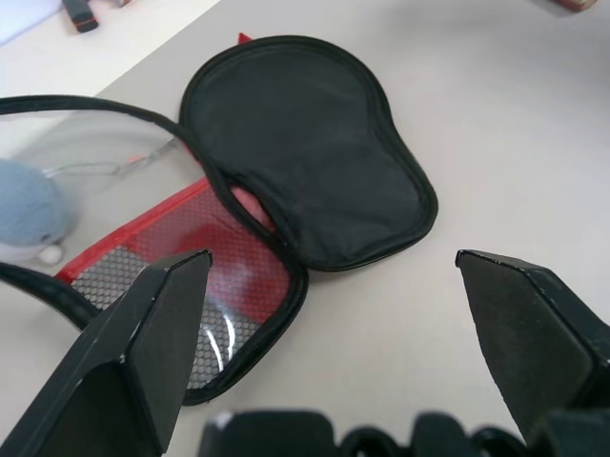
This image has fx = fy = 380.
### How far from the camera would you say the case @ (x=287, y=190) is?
Somewhere near 27.4 centimetres.

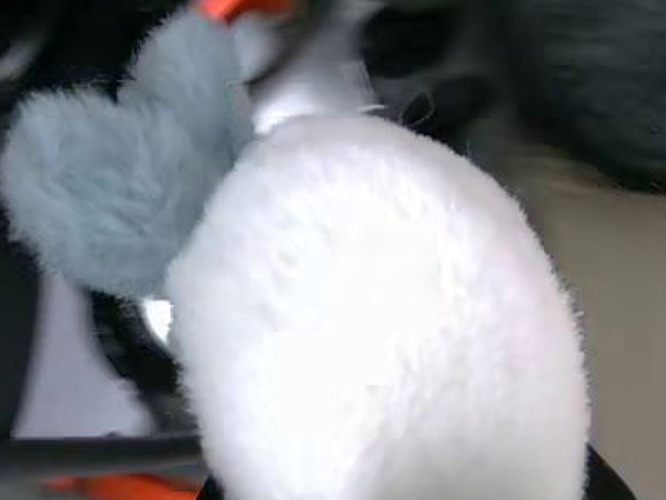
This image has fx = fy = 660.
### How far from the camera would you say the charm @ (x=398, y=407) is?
Somewhere near 5.8 centimetres.

